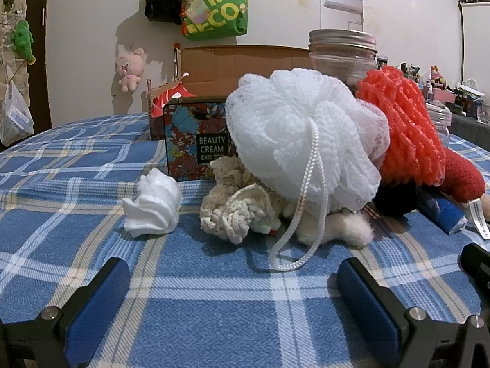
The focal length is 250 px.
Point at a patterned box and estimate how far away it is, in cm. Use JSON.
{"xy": [197, 136], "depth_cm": 17.4}
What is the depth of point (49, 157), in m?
0.269
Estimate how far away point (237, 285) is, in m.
0.106
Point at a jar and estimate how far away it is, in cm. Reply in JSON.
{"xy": [345, 55], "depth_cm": 15.0}
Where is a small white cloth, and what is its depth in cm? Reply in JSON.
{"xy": [151, 212], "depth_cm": 12.9}
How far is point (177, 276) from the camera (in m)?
0.110
